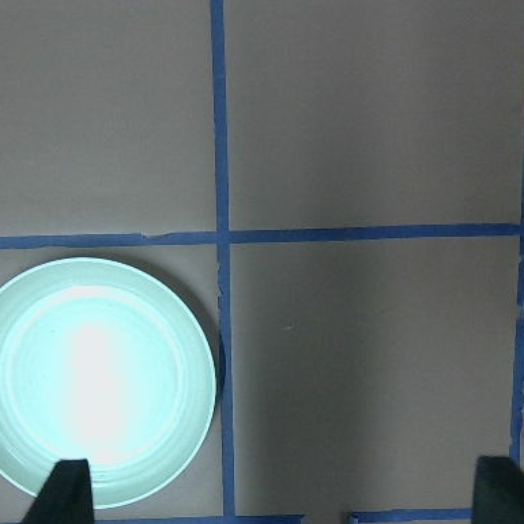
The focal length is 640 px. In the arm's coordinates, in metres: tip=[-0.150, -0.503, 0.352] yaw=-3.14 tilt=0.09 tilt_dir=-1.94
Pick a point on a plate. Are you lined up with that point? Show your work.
Plate: pixel (90, 380)
Going straight down, the gripper lands at: (246, 319)
Error right in the image ≈ -0.124 m
Error up in the image ≈ -0.046 m
Image right, in the arm's axes = (cos(yaw), sin(yaw)) = (cos(-3.14), sin(-3.14)) = (-1.000, -0.002)
Image up, in the arm's axes = (-sin(yaw), cos(yaw)) = (0.002, -1.000)
Move = error right * image right + error up * image up = -0.124 * (-1.000, -0.002) + (-0.046) * (0.002, -1.000) = (0.124, 0.046) m
Target = tip + move = (-0.150, -0.503) + (0.124, 0.046) = (-0.026, -0.457) m
Length of the move = sqrt(0.124^2 + 0.046^2) = 0.132 m
Lined up (within 0.02 m)? 0.132 >= 0.02, so no
